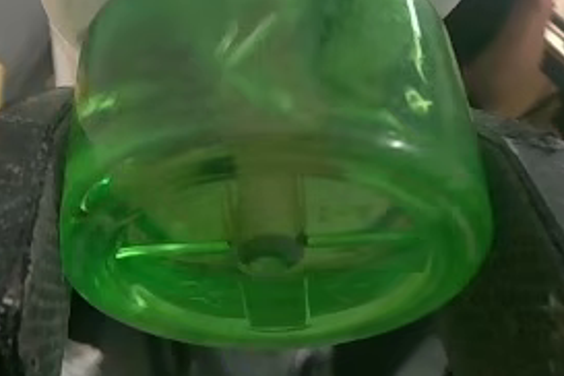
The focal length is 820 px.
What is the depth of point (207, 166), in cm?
7.3
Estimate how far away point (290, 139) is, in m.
0.071
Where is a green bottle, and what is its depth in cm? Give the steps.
Position in the image: (277, 186)
Endpoints: (71, 130), (472, 130)
Size in the image = 472 - 71 = 401 px
Actual size: about 4.0 cm
Depth = focal length * actual size / size in the image = 820 * 4.0 / 401 = 8.2 cm
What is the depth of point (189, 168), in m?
0.073
